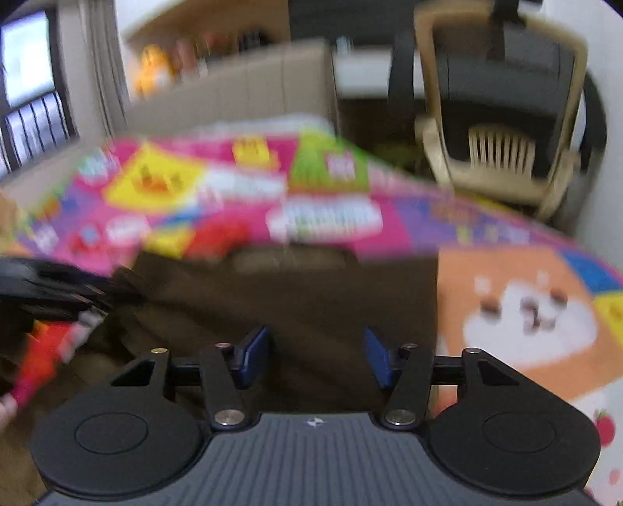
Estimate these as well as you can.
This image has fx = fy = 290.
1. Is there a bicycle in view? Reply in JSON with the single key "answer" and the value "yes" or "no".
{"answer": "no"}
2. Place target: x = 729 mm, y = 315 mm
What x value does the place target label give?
729 mm
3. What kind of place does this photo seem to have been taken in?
It looks like a room in a home, with a window and furniture in the background.
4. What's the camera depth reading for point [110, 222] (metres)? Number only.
0.447
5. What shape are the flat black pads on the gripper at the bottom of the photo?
They are round, like discs.
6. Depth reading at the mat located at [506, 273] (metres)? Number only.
0.249
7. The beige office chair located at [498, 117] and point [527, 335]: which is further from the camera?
beige office chair located at [498, 117]
